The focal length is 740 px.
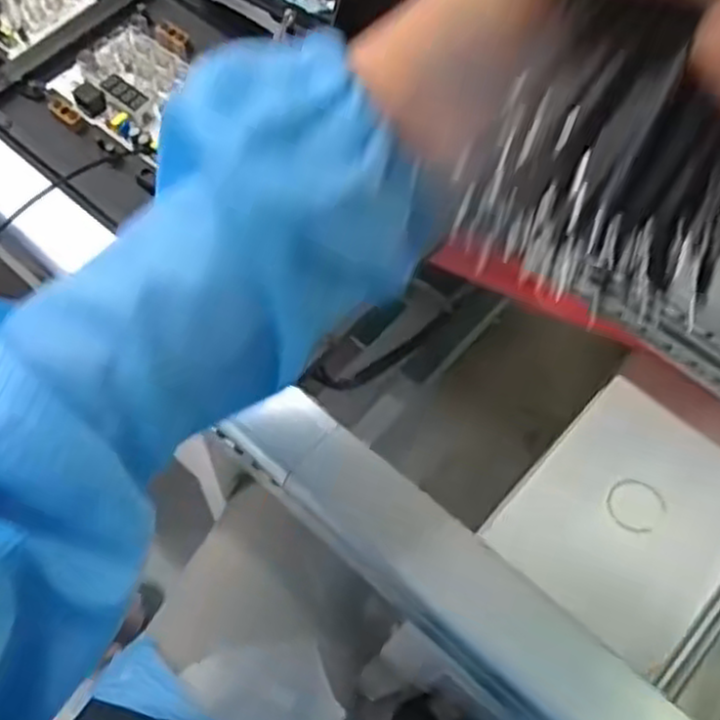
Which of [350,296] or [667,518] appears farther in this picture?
[667,518]

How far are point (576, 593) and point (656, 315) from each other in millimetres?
196

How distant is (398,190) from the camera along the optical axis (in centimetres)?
22.8

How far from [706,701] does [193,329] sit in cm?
44.2

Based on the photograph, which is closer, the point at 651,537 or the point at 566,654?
the point at 566,654

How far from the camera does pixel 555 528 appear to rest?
543 millimetres

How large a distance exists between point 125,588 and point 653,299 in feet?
1.289

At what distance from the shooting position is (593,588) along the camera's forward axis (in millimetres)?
530

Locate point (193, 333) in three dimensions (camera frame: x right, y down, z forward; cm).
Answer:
(-5.7, -0.9, 24.7)

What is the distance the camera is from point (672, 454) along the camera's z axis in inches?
22.53

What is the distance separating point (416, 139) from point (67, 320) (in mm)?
134

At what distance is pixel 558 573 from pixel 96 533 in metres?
0.369

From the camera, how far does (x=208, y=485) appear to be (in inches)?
28.08

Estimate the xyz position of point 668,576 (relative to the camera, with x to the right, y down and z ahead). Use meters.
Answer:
(0.209, 0.151, 0.535)

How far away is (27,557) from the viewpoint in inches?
9.54

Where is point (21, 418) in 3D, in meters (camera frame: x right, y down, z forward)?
(-0.114, 0.020, 0.236)

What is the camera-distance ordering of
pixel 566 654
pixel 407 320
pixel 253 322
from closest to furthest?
pixel 253 322
pixel 566 654
pixel 407 320

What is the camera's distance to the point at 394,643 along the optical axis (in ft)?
1.980

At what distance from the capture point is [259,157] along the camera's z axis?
219 mm

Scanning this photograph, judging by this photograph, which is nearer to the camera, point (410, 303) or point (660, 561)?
point (660, 561)

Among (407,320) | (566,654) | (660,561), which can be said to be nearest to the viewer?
(566,654)

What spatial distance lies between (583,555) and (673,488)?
0.275ft

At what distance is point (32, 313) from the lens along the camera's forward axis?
0.862 feet
